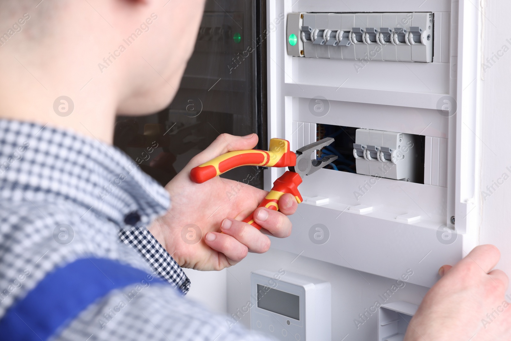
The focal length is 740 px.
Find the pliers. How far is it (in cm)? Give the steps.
Location: (270, 160)
Endpoints: (190, 176), (336, 158)
Apparent size = sqrt((336 - 190)^2 + (176 - 158)^2) = 147 px
Actual size ≈ 15.0 cm
Depth = focal length * actual size / apparent size = 740 * 15.0 / 147 = 75.5 cm
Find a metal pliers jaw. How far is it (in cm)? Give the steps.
Location: (309, 163)
Endpoints: (291, 171), (334, 140)
Apparent size = sqrt((334 - 291)^2 + (171 - 140)^2) = 53 px
Actual size ≈ 5.6 cm
Depth = focal length * actual size / apparent size = 740 * 5.6 / 53 = 78.2 cm
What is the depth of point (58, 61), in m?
0.469
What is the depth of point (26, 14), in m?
0.472
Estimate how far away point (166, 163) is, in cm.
78.7
